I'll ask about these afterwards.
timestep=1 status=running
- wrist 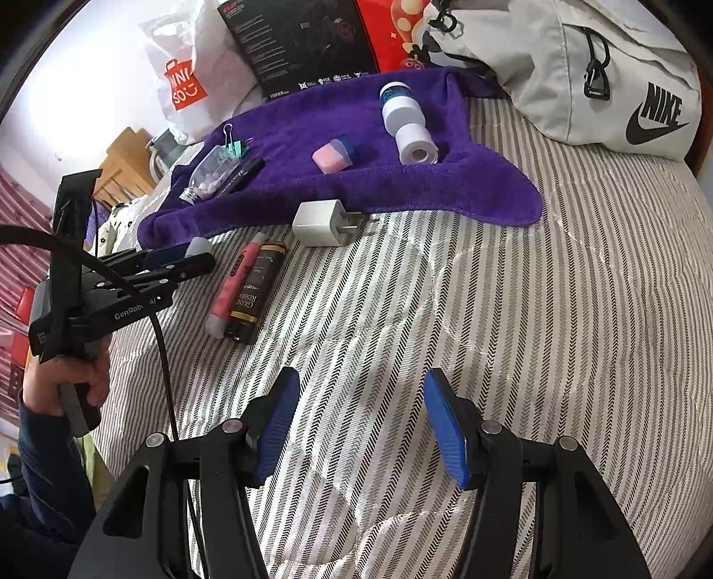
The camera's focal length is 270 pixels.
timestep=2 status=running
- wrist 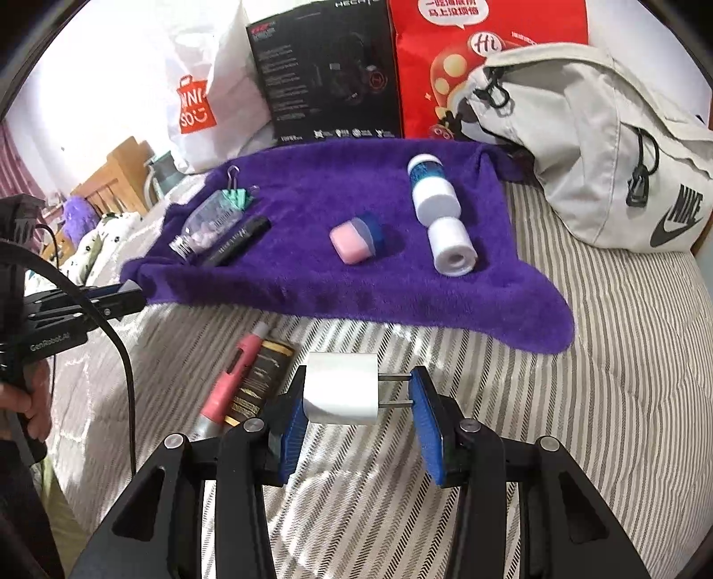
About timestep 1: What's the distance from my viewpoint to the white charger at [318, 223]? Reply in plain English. The depth of the white charger at [318, 223] is 0.169 meters.
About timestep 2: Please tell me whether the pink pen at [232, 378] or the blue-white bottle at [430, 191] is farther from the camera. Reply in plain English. Of the pink pen at [232, 378] and the blue-white bottle at [430, 191], the camera is farther from the blue-white bottle.
